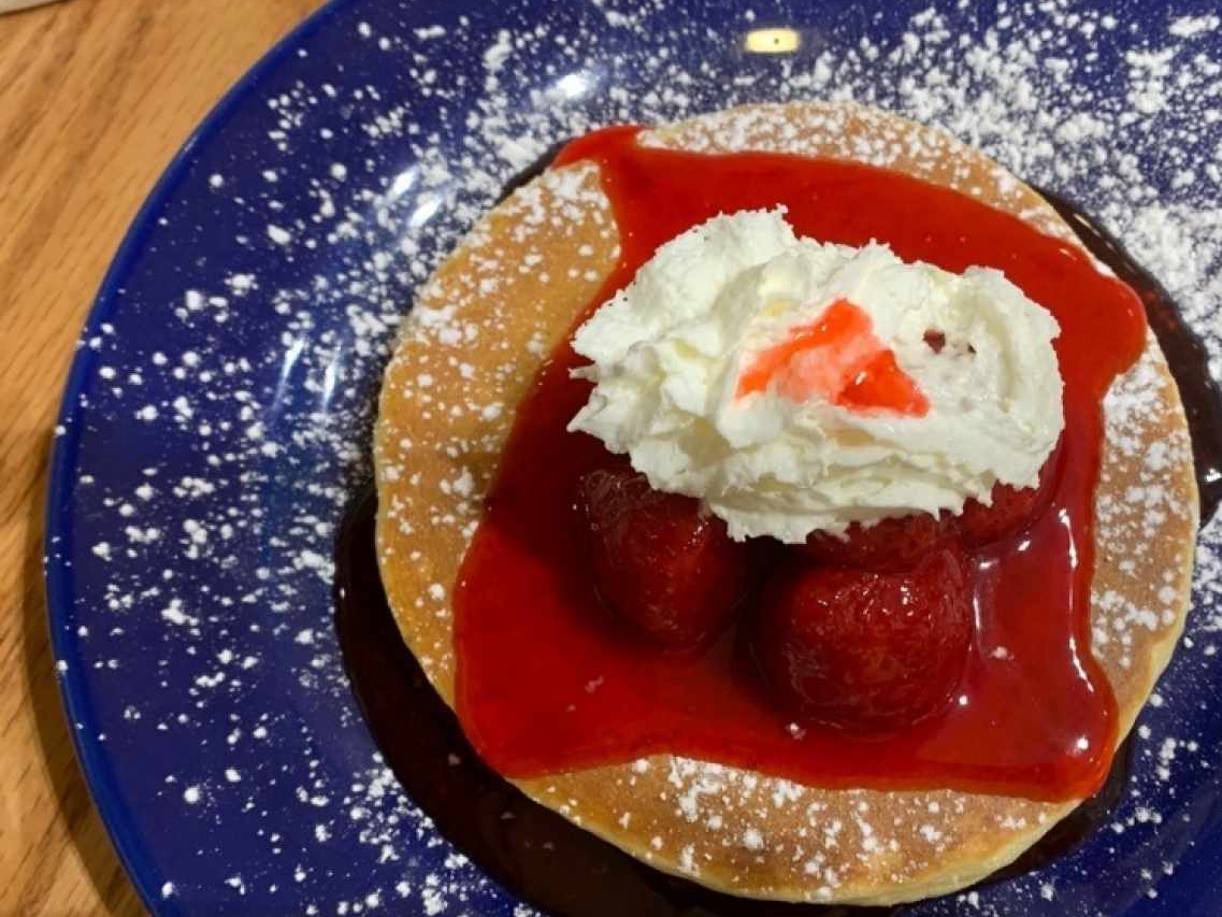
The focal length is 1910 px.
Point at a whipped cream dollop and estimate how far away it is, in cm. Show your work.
Position in the image: (820, 378)
Endpoints: (576, 349), (1060, 399)
Span in the image = √((1060 - 576)² + (399 - 349)²) = 487 px
Physical span ≈ 7.0 cm
Distance from the camera = focal length × physical span / span in the image = 1910 × 7.0 / 487 = 27.5 cm
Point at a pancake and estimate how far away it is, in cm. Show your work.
Position in the image: (699, 797)
Endpoints: (435, 280), (1079, 802)
Span in the image = √((1079 - 435)² + (802 - 280)²) = 829 px
Physical span ≈ 13.6 cm
Distance from the camera = focal length × physical span / span in the image = 1910 × 13.6 / 829 = 31.3 cm
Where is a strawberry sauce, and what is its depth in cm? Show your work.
Position in the image: (713, 695)
Endpoints: (465, 728), (1143, 320)
Span in the image = √((1143 - 465)² + (728 - 320)²) = 791 px
Physical span ≈ 12.6 cm
Distance from the camera = focal length × physical span / span in the image = 1910 × 12.6 / 791 = 30.4 cm
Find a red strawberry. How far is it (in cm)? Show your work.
Position in the image: (867, 639)
Endpoints: (757, 655), (972, 625)
Span in the image = √((972 - 757)² + (655 - 625)²) = 217 px
Physical span ≈ 3.2 cm
Distance from the camera = focal length × physical span / span in the image = 1910 × 3.2 / 217 = 28.2 cm
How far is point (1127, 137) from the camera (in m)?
0.36
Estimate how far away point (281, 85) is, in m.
0.34
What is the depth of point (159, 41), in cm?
36.4
